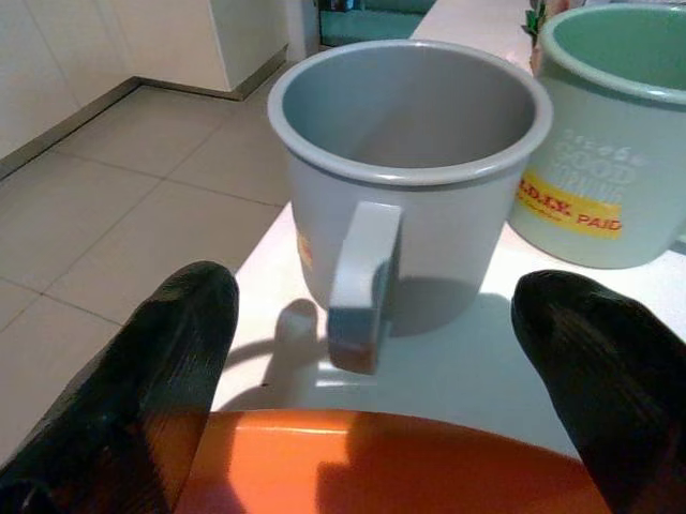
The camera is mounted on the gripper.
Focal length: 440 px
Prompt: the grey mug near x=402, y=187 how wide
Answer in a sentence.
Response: My estimate is 7.0 cm.

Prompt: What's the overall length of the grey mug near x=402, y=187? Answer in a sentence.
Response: It's 10.4 cm long.

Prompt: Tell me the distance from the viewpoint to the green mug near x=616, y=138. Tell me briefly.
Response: 14.1 cm.

